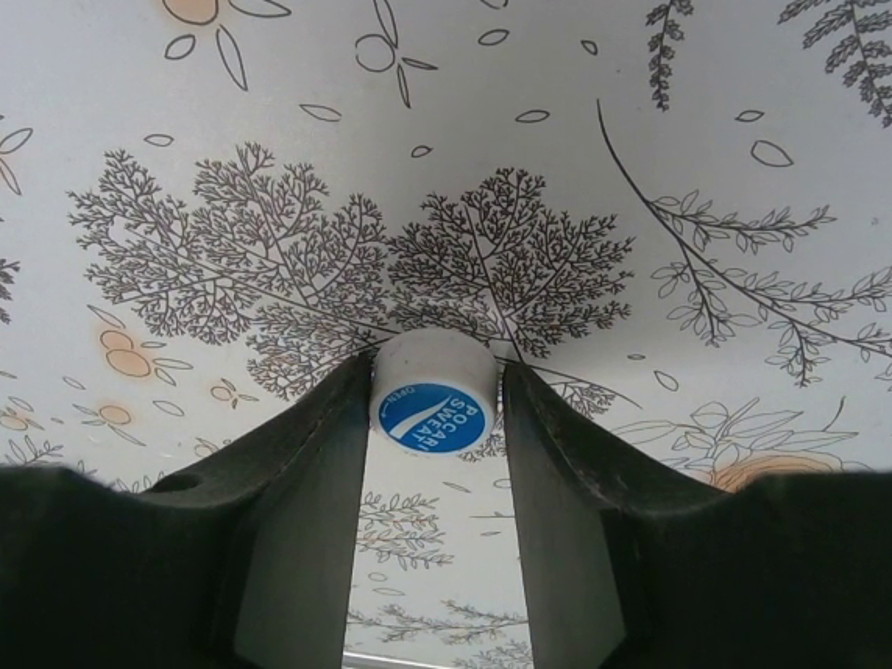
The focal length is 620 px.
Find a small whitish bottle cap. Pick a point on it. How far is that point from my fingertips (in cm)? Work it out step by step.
Where the fingertips would meet: pixel (435, 371), depth ≈ 14.9 cm
Small whitish bottle cap: pixel (434, 392), depth ≈ 13.5 cm
Ahead = object depth - fingertip depth = 13.5 - 14.9 = -1.4 cm
Right of the fingertips ≈ 0.0 cm
Down from the fingertips ≈ 0.3 cm
Straight-line distance = √(ahead² + right² + down²) = √((-1.4)² + 0.0² + 0.3²) = 1.4 cm
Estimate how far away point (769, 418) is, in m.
0.153
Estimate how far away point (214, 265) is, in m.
0.136
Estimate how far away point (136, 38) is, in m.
0.106
